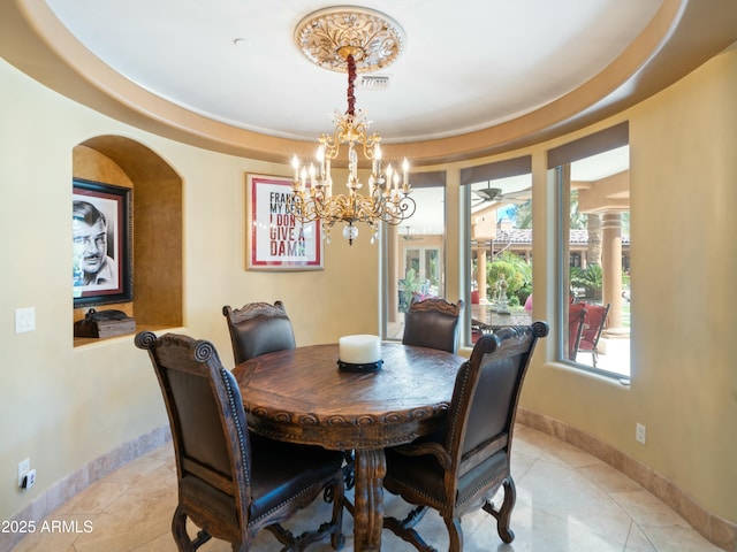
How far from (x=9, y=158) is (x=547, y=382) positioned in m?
3.81

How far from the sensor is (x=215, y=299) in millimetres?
3496

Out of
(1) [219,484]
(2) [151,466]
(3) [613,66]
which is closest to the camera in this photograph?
(1) [219,484]

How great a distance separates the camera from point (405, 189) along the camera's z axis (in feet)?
7.18

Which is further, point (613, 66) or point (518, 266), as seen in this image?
point (518, 266)

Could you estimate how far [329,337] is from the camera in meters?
4.18

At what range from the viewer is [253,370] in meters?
2.25

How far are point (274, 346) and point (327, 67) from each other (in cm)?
183

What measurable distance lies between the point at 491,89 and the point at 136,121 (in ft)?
7.96

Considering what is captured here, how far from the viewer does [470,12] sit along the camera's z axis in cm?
189

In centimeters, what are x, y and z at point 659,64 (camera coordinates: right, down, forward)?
(147, -106, 205)

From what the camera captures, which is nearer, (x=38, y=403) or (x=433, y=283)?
(x=38, y=403)

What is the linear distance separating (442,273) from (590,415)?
181 centimetres

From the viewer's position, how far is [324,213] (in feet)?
7.32

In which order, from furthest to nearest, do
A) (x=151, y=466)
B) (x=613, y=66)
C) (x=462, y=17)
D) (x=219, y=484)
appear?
1. (x=151, y=466)
2. (x=613, y=66)
3. (x=462, y=17)
4. (x=219, y=484)

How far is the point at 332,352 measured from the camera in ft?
8.90

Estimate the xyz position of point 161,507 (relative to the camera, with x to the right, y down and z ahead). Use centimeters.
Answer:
(-118, 132, 231)

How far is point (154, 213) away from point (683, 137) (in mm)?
3704

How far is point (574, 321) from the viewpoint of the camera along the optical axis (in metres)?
3.29

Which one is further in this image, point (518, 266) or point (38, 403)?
point (518, 266)

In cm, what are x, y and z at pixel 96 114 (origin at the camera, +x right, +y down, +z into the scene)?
(-175, -104, 261)

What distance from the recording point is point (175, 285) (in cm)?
331

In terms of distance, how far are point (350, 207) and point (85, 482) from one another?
237cm
